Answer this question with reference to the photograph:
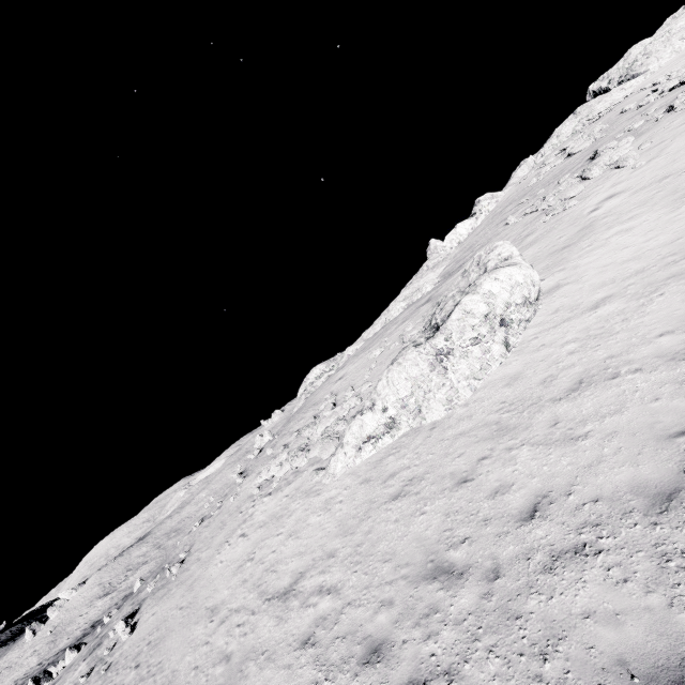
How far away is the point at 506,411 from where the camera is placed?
33.7ft

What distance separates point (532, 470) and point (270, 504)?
11941 mm

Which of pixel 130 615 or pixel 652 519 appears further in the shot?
pixel 130 615

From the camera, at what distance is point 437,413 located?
40.5ft

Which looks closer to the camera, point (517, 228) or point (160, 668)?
point (160, 668)

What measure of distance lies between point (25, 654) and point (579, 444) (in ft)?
325

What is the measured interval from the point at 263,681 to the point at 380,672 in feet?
11.3

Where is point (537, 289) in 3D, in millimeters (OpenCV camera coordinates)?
(7721, -2094, 13539)

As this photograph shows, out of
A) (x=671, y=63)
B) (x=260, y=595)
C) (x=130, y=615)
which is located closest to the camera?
(x=260, y=595)

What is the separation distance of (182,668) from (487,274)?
16.7 m

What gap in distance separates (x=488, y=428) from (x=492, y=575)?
4.47 m

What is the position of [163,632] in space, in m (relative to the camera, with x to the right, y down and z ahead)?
(-6.79, 10.97, 12.98)

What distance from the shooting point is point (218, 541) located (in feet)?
54.8

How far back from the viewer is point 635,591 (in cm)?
477

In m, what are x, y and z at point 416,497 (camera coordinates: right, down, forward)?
(2.10, 4.36, 9.66)

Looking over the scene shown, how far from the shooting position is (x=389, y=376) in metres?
13.8

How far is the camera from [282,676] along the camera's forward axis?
755cm

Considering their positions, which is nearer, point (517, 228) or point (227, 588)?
point (227, 588)

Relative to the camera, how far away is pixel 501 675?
194 inches

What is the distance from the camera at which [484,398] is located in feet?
37.9

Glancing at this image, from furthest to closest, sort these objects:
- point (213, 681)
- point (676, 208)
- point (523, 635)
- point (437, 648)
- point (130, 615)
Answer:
point (130, 615) > point (676, 208) > point (213, 681) > point (437, 648) > point (523, 635)

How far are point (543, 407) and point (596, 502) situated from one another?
11.5 feet

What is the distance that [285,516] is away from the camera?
13.9m
